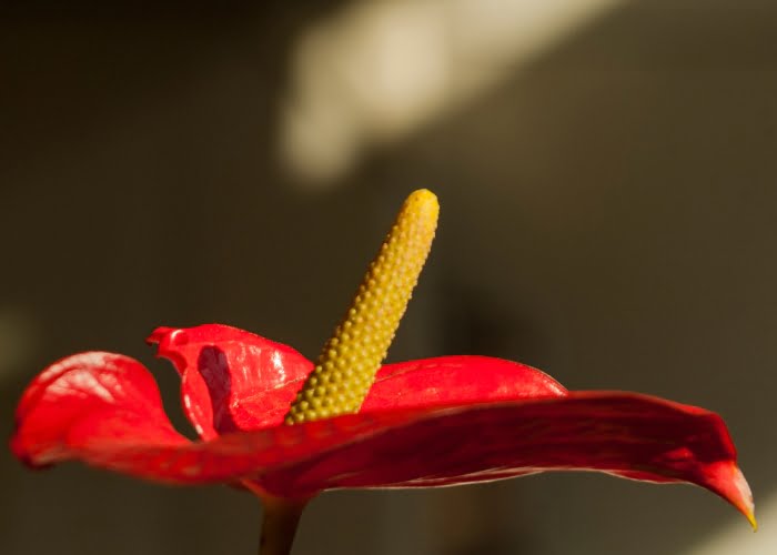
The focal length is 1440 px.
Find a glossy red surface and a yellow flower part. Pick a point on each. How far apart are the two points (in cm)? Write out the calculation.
Glossy red surface: pixel (366, 442), depth: about 16.3 cm
Yellow flower part: pixel (370, 318), depth: about 22.6 cm
Difference in the image plane: about 1.2 cm
Depth difference = 22.6 - 16.3 = 6.3 cm
Straight-line distance = sqrt(difference in the image plane^2 + depth difference^2) = sqrt(1.2^2 + 6.3^2) = 6.4 cm
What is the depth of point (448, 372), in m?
0.234
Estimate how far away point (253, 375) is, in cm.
24.0
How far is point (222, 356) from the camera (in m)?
0.237
